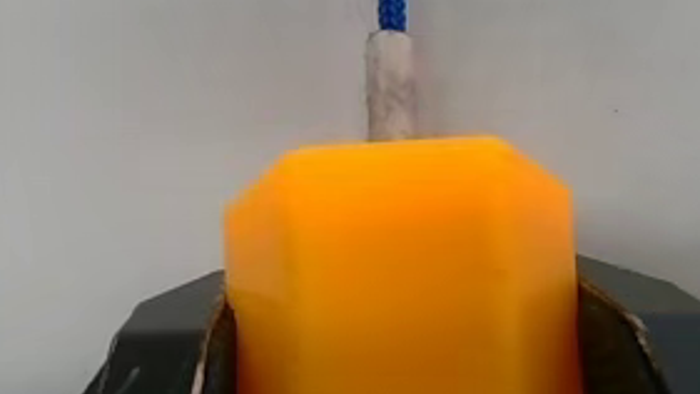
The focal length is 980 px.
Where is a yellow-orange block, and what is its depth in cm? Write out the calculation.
Location: (402, 273)
Opposite edges: (238, 340), (573, 321)
Apparent size = √((573 − 238)² + (340 − 321)²) = 336 px
Real size ≈ 2.9 cm
Depth = focal length × real size ÷ apparent size = 980 × 2.9 ÷ 336 = 8.5 cm
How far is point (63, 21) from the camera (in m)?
0.11
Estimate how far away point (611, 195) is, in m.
0.10
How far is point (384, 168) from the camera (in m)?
0.08
